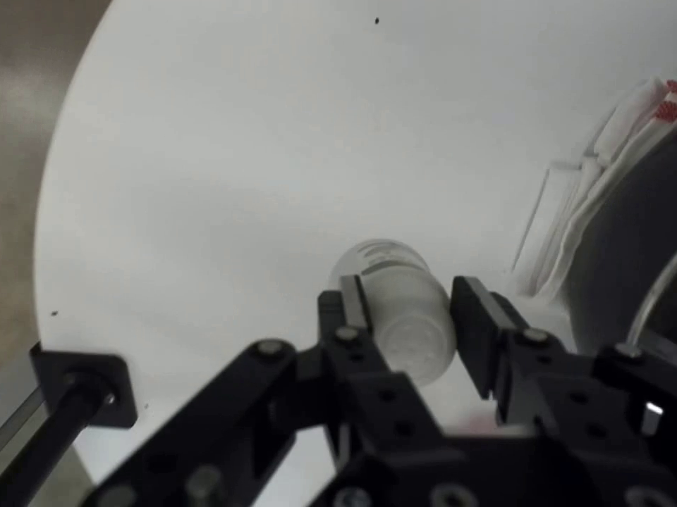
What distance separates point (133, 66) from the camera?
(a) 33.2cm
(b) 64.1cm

a

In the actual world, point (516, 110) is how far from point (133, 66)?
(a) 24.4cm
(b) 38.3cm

a

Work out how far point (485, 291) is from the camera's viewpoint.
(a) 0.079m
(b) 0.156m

b

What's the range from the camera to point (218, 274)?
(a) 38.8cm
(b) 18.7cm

a

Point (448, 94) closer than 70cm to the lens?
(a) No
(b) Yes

b

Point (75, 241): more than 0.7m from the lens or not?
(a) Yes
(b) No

b

